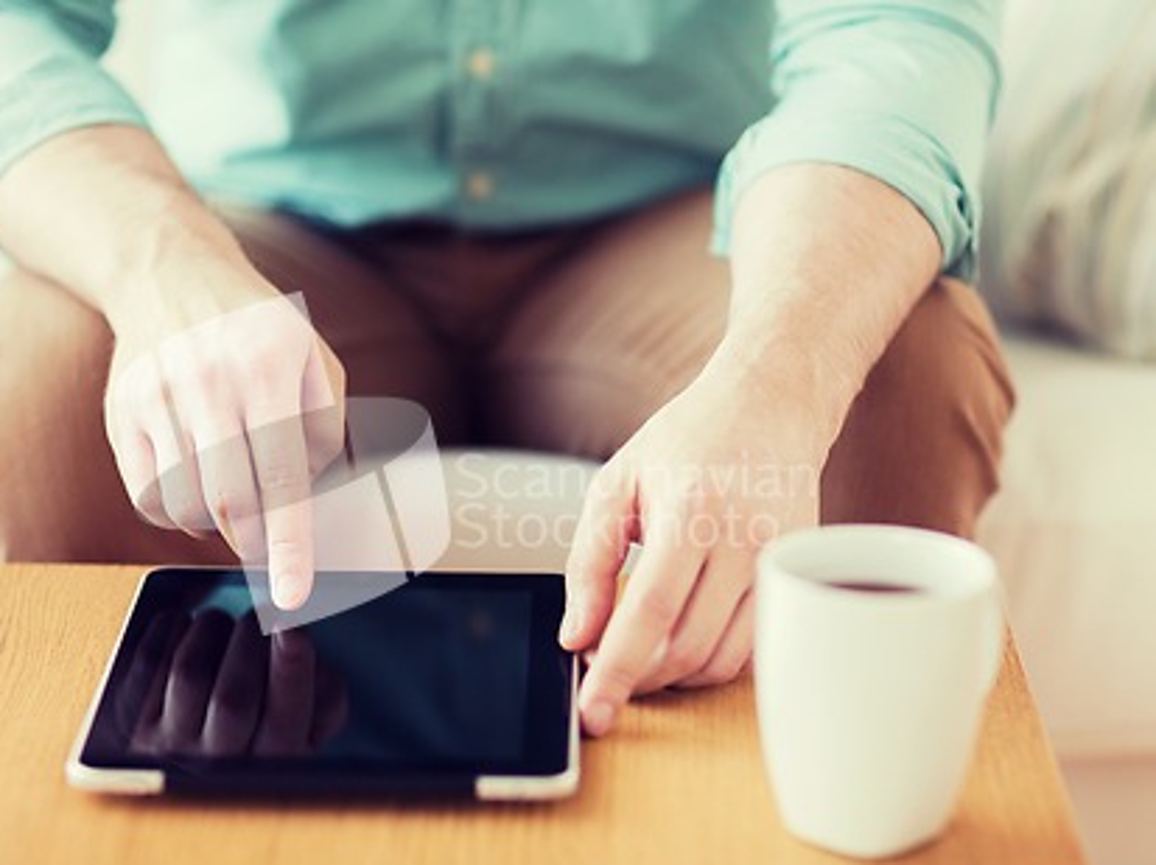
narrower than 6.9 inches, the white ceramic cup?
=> Yes.
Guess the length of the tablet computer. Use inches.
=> 7.7 inches.
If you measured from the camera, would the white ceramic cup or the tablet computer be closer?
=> The white ceramic cup.
